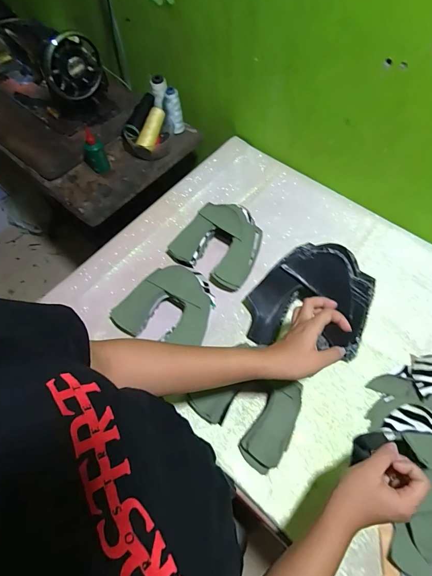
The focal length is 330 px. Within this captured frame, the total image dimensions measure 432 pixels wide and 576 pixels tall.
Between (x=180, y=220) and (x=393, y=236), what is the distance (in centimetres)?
46.1

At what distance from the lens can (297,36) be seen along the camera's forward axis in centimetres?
58.7

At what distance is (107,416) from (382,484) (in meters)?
0.331

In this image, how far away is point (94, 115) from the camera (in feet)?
2.756

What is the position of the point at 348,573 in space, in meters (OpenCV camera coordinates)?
(0.181, 0.387, 0.473)

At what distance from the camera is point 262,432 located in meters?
0.514

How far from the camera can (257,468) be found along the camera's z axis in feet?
1.721

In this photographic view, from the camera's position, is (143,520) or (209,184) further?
(209,184)

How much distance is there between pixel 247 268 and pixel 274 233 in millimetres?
133

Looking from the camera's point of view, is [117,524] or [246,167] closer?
[117,524]

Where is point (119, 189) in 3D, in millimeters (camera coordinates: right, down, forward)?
(-234, -243, 792)

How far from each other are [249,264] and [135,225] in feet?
0.865

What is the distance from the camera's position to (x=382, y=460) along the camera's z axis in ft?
1.310

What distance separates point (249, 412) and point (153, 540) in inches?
14.78

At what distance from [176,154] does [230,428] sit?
0.647 metres

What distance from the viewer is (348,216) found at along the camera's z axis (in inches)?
28.18

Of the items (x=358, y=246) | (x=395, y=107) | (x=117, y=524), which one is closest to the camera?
(x=117, y=524)

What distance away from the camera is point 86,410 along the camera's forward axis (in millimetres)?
214

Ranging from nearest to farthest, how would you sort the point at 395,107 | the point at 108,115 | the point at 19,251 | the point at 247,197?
the point at 395,107
the point at 247,197
the point at 108,115
the point at 19,251

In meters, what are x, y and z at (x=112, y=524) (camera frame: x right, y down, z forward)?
(-0.057, 0.131, 0.194)

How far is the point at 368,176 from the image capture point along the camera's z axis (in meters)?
0.685

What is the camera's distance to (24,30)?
0.693 metres
